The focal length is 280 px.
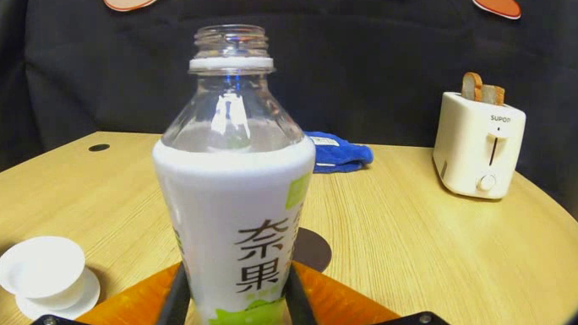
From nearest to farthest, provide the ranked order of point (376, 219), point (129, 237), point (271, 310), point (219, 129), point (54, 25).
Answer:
point (219, 129)
point (271, 310)
point (129, 237)
point (376, 219)
point (54, 25)

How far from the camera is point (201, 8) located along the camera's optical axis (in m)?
0.429

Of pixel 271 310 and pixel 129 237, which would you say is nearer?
pixel 271 310

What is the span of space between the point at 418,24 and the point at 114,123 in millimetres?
735

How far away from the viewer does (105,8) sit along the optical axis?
422mm

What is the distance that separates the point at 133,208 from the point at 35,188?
24.6cm

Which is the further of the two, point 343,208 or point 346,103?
point 346,103

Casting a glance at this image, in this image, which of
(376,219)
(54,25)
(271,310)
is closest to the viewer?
(271,310)

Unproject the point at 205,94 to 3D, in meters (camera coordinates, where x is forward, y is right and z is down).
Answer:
(0.085, -0.027, -0.026)

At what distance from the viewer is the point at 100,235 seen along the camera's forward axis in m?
0.253

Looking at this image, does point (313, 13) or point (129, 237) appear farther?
point (313, 13)

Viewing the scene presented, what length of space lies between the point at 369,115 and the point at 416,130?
0.373 ft

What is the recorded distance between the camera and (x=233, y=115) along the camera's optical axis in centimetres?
8.3

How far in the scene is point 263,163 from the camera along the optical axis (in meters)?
0.079

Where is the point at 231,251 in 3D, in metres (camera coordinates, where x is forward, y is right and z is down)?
(0.091, -0.020, 0.037)

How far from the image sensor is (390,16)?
0.403m

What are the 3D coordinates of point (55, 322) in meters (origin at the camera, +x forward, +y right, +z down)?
(0.051, -0.076, 0.068)

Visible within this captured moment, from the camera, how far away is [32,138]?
22.06 inches

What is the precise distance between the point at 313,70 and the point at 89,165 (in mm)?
484

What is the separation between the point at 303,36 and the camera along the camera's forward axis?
1.466 ft

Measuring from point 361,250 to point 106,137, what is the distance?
0.640 meters

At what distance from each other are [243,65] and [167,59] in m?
0.513

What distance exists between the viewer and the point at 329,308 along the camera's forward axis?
9.9 centimetres
